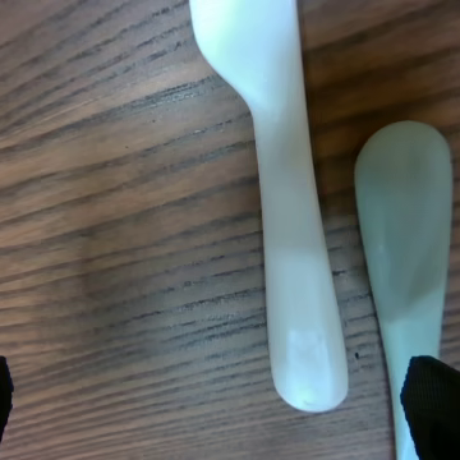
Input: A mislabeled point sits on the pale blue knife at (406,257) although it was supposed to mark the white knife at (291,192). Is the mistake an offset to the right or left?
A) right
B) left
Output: A
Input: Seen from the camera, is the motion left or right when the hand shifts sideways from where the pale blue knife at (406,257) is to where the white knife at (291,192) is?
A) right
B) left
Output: B
